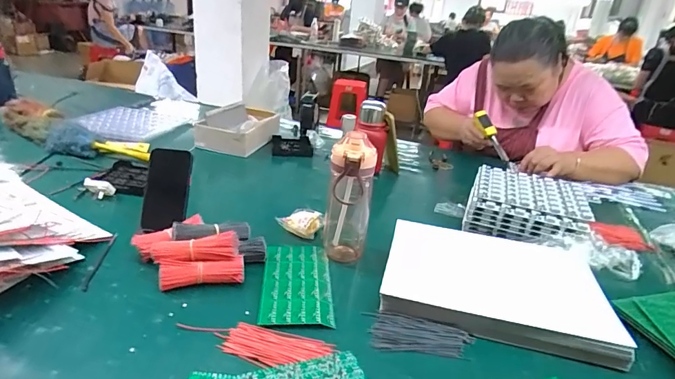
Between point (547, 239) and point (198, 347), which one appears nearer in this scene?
point (198, 347)

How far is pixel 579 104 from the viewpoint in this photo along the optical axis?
45.49 inches

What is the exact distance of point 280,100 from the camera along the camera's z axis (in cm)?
284.0

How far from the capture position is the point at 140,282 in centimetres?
60.7

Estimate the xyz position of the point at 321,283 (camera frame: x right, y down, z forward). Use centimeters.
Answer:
(-2.5, 14.7, 64.8)

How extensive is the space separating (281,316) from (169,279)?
176mm

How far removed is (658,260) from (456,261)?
1.296ft

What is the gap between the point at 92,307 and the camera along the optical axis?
55.6cm

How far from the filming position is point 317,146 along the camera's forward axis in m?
1.212

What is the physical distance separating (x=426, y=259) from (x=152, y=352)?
484mm

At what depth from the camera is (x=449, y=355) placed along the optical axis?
0.539 metres

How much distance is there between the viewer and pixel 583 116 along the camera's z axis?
1.165 meters

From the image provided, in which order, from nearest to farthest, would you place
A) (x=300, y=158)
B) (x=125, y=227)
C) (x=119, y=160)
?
(x=125, y=227) < (x=119, y=160) < (x=300, y=158)

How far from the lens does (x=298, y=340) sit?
21.00 inches

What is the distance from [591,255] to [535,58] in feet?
1.813

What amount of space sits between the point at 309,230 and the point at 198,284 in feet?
0.741

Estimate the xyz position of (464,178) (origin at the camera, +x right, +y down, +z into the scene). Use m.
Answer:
(0.337, -0.029, 1.101)

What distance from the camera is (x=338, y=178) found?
639 millimetres

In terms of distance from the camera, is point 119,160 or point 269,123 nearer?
point 119,160

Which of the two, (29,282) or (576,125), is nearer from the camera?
(29,282)

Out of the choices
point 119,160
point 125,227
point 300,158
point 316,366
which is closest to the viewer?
point 316,366

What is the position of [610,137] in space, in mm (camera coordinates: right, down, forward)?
(757, -145, 1152)

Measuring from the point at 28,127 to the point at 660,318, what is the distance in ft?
4.487
